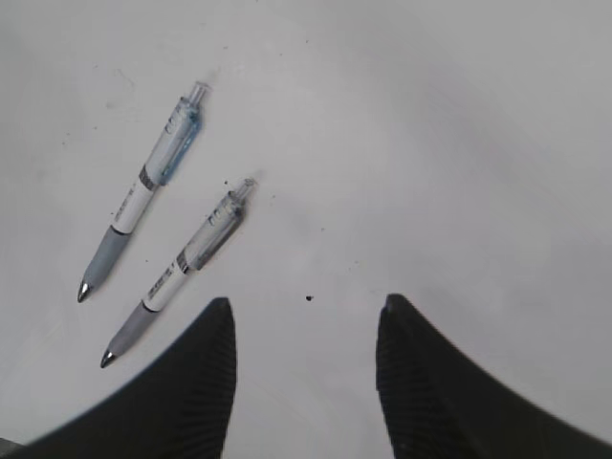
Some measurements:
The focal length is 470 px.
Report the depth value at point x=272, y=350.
26.3 cm

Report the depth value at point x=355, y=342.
25.0 cm

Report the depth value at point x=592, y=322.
21.9 cm

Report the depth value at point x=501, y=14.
21.0 cm

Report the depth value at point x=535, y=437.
6.3 cm

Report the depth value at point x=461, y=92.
21.9 cm

